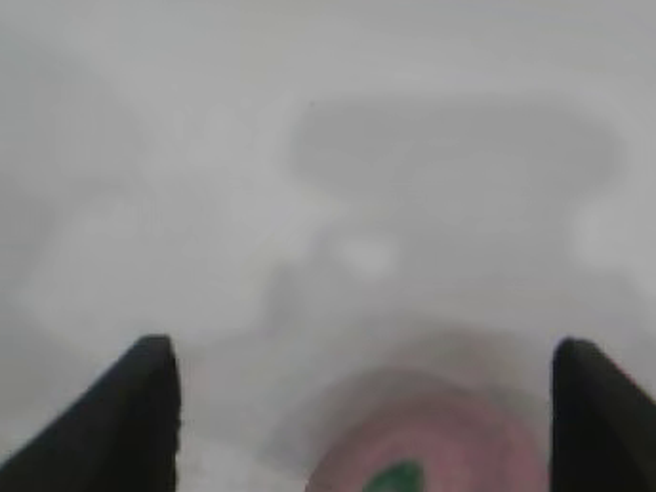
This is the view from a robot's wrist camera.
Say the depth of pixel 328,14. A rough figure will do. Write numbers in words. twenty-five centimetres
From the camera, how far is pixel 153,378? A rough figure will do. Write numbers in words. eleven centimetres
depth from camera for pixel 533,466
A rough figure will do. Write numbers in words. twenty-three centimetres
